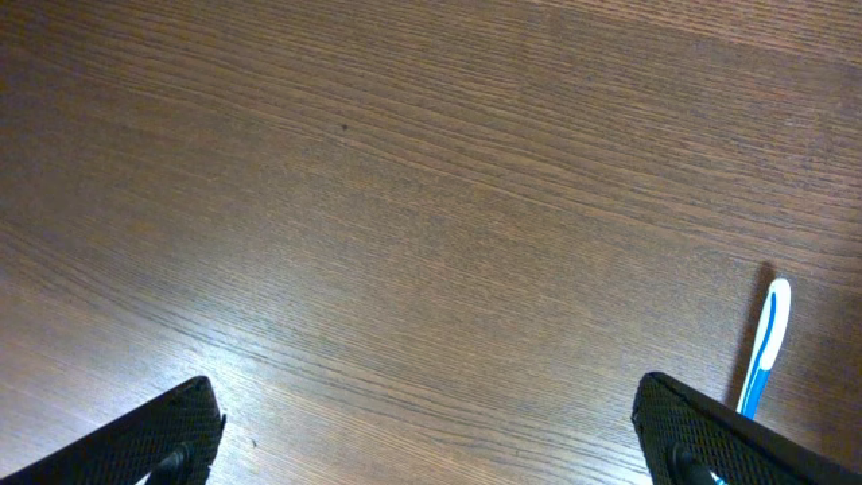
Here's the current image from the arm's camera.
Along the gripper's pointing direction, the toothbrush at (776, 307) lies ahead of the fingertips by 12cm.
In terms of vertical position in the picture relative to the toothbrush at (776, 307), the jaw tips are further down.
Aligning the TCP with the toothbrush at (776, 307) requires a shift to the right.
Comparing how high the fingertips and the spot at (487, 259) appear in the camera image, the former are lower.
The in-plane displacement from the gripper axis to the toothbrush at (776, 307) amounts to 18cm to the right and 6cm down.
